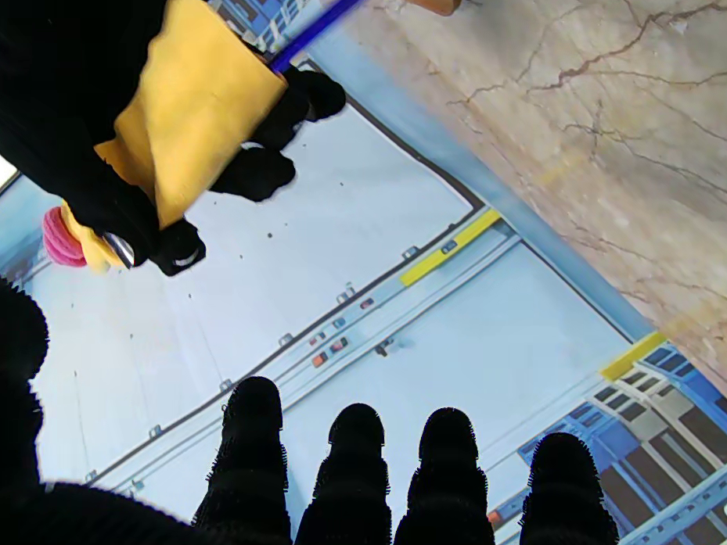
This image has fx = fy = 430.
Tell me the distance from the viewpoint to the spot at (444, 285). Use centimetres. 50.7 cm
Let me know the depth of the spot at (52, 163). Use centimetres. 14.3 cm
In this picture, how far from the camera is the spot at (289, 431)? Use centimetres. 47.6 cm
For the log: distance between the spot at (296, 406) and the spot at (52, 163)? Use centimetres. 39.7 cm
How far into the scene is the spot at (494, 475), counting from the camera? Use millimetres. 388 mm
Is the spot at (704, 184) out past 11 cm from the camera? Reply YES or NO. YES
